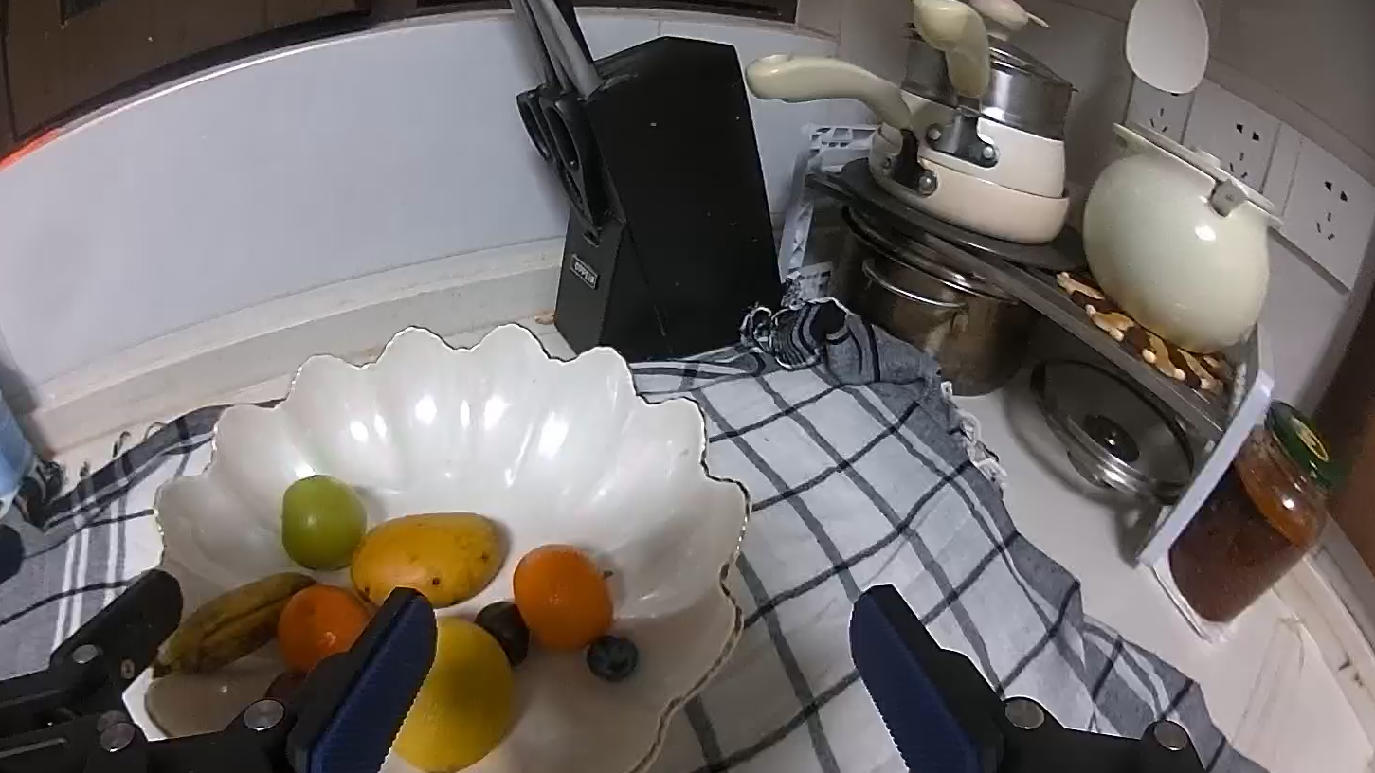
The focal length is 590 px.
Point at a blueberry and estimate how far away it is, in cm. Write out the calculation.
Position in the image: (499, 618)
Endpoints: (488, 604), (528, 652)
Size in the image = √((528 - 488)² + (652 - 604)²) = 62 px
True size ≈ 2.7 cm
Distance from the camera = focal length · true size / size in the image = 590 · 2.7 / 62 = 25.7 cm
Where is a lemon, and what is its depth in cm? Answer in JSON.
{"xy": [457, 721], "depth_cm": 18.0}
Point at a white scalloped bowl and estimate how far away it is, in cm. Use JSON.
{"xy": [499, 430], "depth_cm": 33.2}
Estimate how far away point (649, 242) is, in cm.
36.5
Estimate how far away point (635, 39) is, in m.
0.379
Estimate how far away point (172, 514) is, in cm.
22.1
